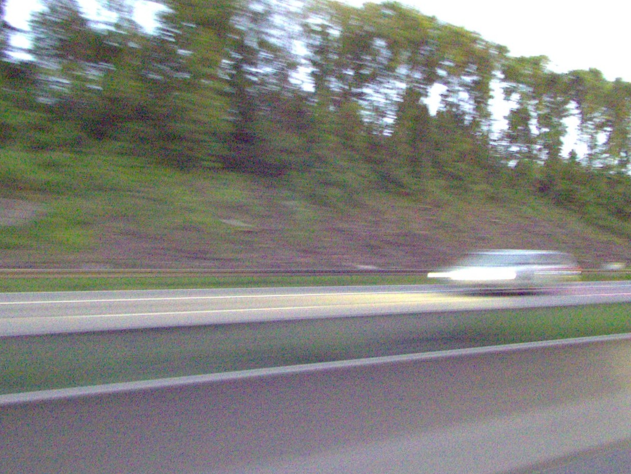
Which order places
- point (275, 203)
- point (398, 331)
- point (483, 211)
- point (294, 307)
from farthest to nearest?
1. point (483, 211)
2. point (275, 203)
3. point (294, 307)
4. point (398, 331)

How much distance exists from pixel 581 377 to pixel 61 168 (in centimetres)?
4170

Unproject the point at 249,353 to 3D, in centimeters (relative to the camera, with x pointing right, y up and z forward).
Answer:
(-55, -93, 426)

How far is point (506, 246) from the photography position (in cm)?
5061

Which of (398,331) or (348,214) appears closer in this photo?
(398,331)

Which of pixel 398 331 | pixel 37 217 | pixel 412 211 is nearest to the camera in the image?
pixel 398 331

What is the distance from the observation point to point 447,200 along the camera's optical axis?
189ft

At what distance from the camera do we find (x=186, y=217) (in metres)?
37.5

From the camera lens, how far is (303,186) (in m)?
48.4

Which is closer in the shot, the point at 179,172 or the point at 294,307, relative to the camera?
the point at 294,307

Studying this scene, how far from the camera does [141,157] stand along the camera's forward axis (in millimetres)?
45106

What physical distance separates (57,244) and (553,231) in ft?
175

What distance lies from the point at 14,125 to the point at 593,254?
56503 millimetres

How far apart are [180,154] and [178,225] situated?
12393mm

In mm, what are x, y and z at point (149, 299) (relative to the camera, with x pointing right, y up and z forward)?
(-5001, -1815, 15451)

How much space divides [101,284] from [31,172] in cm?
2100

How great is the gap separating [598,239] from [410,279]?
44642mm

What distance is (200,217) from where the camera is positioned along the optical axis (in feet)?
123

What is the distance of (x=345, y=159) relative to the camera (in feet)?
182

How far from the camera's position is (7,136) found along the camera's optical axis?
136 feet

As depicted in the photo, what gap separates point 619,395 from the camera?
429 cm

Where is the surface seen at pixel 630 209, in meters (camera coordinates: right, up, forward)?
(47.96, 4.01, 78.16)

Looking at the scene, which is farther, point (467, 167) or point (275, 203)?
point (467, 167)
